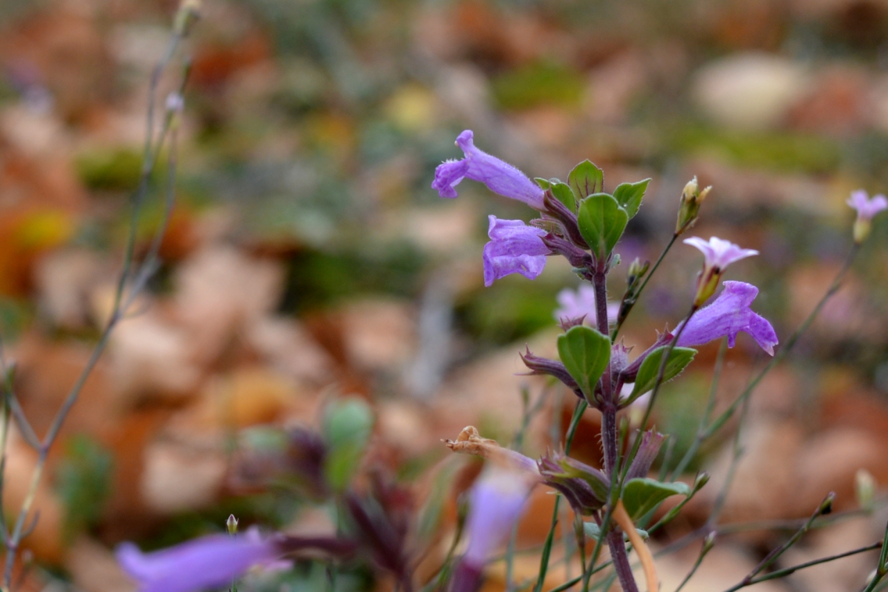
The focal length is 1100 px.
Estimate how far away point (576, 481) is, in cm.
13.7
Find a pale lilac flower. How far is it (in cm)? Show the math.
Position in the image: (485, 175)
Endpoints: (442, 163), (542, 192)
Size in the image = sqrt((542 - 442)**2 + (192 - 163)**2) = 104 px
Real size ~ 1.4 cm
Distance from the camera = focal length * real size / size in the image = 1100 * 1.4 / 104 = 14.8 cm
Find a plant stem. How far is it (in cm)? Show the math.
Position in the image: (643, 286)
Endpoints: (611, 341), (675, 234)
Size in the image = sqrt((675 - 611)**2 + (341 - 234)**2) = 125 px
Real size ~ 1.7 cm
Distance from the camera = focal length * real size / size in the image = 1100 * 1.7 / 125 = 15.0 cm
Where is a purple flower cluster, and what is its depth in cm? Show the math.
Position in the image: (729, 320)
Endpoints: (675, 328), (766, 319)
Size in the image = sqrt((766 - 675)**2 + (328 - 319)**2) = 91 px
Real size ~ 1.2 cm
Distance from the camera = focal length * real size / size in the image = 1100 * 1.2 / 91 = 14.5 cm
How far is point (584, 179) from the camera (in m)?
0.15
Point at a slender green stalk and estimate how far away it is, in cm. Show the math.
Position in the image: (705, 414)
Endpoints: (673, 480), (726, 339)
Size in the image = sqrt((726 - 673)**2 + (480 - 339)**2) = 151 px
Real size ~ 2.6 cm
Distance from the camera = focal length * real size / size in the image = 1100 * 2.6 / 151 = 18.9 cm
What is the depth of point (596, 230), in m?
0.14
